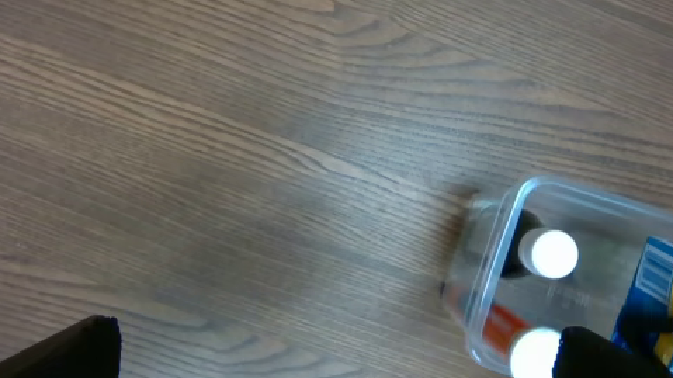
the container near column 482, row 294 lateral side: Right.
